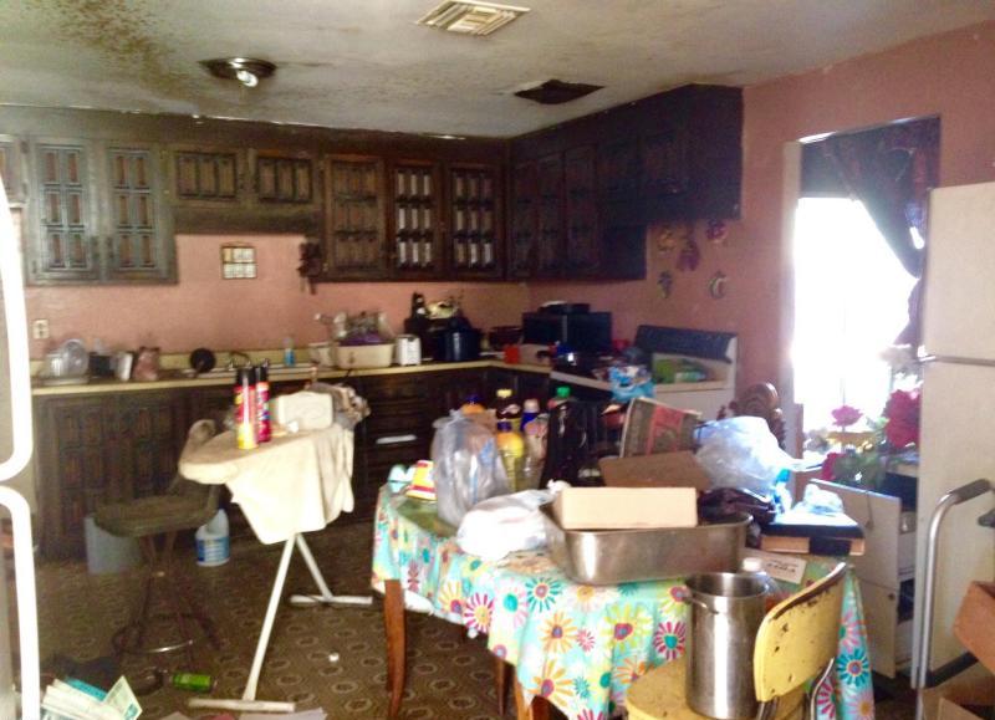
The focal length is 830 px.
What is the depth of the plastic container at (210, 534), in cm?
424.2
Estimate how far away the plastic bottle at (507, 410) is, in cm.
255.0
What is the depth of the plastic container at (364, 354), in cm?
499.6
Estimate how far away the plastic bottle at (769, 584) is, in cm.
165.7
